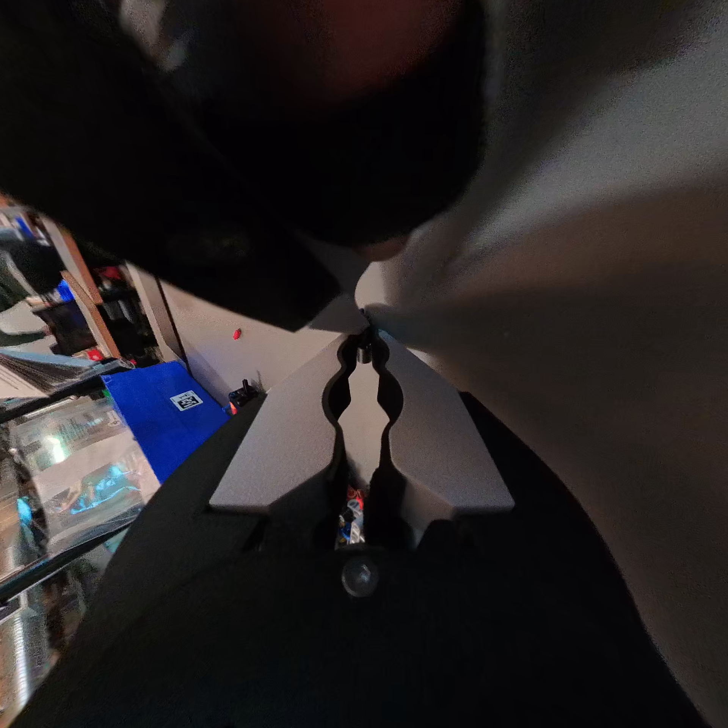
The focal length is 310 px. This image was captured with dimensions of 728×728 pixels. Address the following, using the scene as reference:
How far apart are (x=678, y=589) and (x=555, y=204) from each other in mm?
129

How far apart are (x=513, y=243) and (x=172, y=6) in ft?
0.298

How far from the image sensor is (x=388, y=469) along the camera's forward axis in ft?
0.234

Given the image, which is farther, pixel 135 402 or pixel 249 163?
pixel 135 402

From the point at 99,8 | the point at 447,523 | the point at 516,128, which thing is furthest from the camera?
the point at 516,128

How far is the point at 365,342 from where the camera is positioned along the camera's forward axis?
142 mm

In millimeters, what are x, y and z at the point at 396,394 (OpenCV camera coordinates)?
(10, 10, 96)

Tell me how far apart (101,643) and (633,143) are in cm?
13.8

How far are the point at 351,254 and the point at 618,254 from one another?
6.9cm

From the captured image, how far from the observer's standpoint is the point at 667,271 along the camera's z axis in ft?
0.241

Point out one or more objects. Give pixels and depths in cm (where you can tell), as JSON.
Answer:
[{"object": "small black connector", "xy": [362, 352]}, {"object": "blue box", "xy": [157, 410], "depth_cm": 41.2}]

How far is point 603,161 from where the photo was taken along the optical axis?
0.074 m

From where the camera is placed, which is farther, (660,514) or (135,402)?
(135,402)

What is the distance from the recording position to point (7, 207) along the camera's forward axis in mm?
1872

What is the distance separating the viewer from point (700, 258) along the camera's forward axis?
0.227 feet

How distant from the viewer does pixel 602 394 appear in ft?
0.307

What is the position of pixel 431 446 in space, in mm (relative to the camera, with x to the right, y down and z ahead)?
(17, 21, 76)

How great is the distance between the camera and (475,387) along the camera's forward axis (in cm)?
12.5
